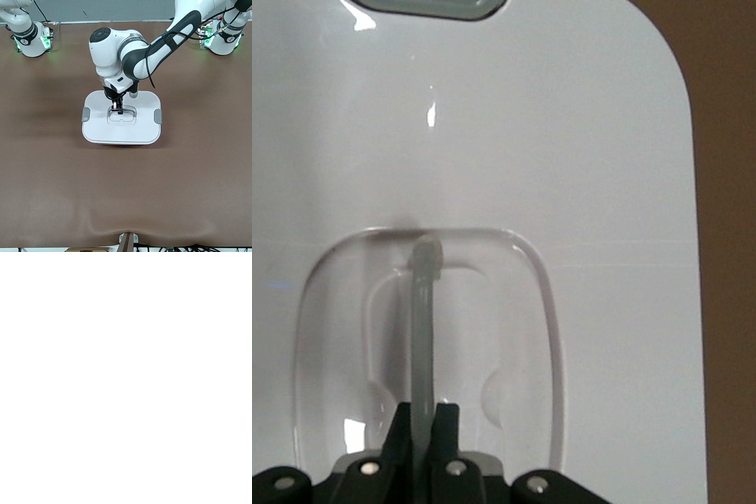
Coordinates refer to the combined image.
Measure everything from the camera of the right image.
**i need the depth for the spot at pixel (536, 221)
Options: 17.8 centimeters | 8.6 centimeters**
17.8 centimeters

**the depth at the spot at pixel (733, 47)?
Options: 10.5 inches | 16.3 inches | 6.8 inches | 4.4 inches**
16.3 inches

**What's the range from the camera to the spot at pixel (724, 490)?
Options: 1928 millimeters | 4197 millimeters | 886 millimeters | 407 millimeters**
407 millimeters

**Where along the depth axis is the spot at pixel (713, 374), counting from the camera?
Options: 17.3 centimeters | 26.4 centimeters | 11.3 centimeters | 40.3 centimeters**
40.3 centimeters

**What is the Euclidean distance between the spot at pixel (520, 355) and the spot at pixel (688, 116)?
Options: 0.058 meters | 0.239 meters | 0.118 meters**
0.118 meters

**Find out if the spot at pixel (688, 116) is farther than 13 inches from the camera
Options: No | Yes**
No

